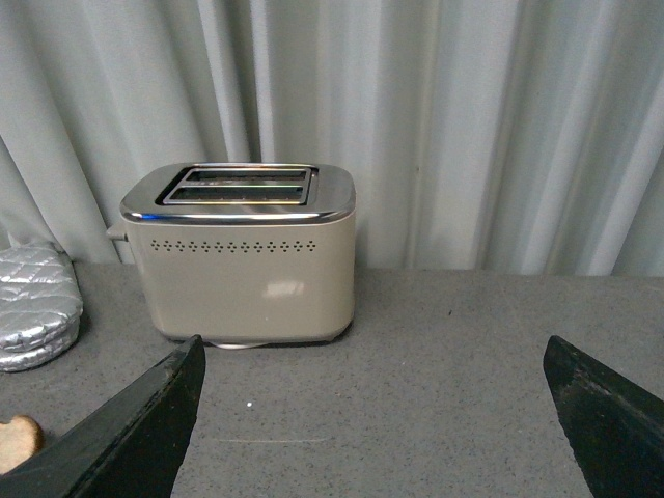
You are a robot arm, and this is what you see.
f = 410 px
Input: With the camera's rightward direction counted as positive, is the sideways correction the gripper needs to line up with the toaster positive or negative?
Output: negative
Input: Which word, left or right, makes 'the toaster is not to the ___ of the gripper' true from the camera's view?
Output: right
